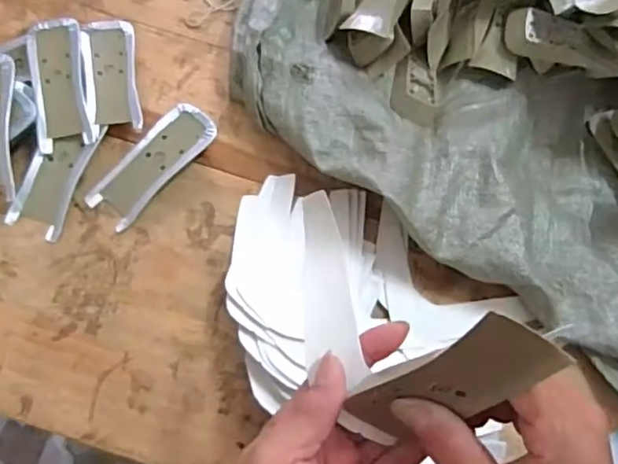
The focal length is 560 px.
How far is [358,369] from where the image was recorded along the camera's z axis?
288mm

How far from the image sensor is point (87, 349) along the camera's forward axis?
16.71 inches

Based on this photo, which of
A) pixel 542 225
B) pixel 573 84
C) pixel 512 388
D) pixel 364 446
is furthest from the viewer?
pixel 573 84

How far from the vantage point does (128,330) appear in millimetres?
432

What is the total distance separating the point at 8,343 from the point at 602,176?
0.513m

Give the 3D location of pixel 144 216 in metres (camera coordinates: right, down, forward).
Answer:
(-0.136, -0.013, 0.467)

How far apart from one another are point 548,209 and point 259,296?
257 mm

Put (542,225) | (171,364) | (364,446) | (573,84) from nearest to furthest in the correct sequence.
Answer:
(364,446) < (171,364) < (542,225) < (573,84)

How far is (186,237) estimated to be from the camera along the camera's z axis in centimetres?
46.4

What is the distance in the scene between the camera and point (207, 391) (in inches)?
16.56

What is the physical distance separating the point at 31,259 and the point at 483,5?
0.454 meters

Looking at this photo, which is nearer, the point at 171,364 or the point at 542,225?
the point at 171,364

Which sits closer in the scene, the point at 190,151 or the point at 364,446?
the point at 364,446

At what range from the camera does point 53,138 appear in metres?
0.467

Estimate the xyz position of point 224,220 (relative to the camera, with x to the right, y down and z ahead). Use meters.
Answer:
(-0.071, -0.010, 0.472)

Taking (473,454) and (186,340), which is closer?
(473,454)

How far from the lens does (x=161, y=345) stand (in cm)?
43.1

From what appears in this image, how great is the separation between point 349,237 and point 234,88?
168 millimetres

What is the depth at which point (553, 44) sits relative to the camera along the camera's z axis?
498 mm

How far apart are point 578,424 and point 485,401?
0.121 feet

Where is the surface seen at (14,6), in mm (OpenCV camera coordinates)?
(-276, -211, 529)

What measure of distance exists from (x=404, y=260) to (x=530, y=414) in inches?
9.59

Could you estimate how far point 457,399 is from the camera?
25.2cm
